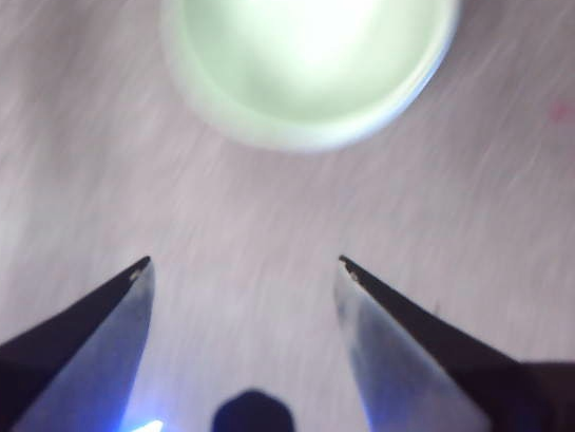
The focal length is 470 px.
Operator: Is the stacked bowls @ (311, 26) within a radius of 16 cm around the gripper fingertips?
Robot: nope
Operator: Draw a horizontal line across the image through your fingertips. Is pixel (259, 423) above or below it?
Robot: below
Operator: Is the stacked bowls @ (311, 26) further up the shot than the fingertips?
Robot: yep
